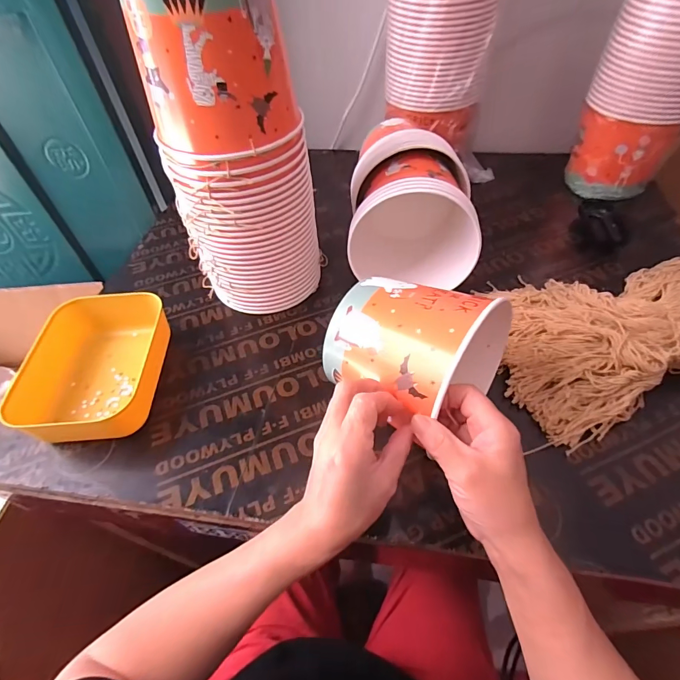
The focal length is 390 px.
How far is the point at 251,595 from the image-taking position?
292 millimetres

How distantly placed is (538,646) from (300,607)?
35.1cm

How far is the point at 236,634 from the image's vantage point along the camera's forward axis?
295mm

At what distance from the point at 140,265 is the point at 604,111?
78.3 cm

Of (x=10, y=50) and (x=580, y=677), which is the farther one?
(x=10, y=50)

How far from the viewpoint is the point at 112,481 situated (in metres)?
0.41

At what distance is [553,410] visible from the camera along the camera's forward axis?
1.362 feet

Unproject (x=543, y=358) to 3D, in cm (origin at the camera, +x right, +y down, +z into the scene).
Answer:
(23.1, 2.3, 43.9)

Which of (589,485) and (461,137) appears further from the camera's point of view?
(461,137)

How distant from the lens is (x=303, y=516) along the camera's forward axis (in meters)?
0.30

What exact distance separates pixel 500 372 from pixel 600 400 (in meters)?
0.10

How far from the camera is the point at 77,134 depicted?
0.65 m

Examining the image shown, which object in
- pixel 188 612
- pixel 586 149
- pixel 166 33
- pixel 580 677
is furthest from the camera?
pixel 586 149

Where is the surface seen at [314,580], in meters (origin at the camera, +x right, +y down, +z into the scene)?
(-0.039, 0.369, 0.579)

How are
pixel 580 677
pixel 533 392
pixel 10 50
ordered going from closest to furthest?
pixel 580 677 → pixel 533 392 → pixel 10 50

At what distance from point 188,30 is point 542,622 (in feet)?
1.72

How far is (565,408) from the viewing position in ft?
1.36

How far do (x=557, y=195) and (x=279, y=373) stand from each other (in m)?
0.61

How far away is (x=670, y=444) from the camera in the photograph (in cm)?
39.9

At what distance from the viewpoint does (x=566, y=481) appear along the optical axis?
0.38 metres

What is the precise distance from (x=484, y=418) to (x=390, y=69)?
2.016ft

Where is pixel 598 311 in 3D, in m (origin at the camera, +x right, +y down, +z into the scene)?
(0.295, -0.031, 0.442)

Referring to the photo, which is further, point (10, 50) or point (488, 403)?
point (10, 50)
